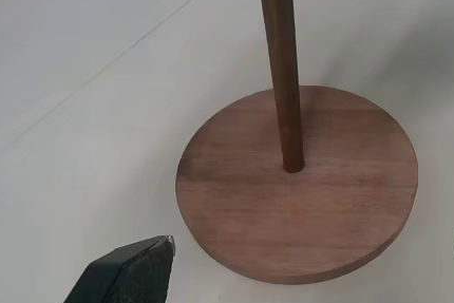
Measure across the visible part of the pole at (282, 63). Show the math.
True size ~ 1.1 cm
Edge pixels: (271, 64), (297, 62)
Apparent size = sqrt((297 - 271)**2 + (64 - 62)**2) = 26 px
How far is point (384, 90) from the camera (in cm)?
27.6
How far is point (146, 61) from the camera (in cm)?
32.6
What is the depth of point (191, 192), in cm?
23.5
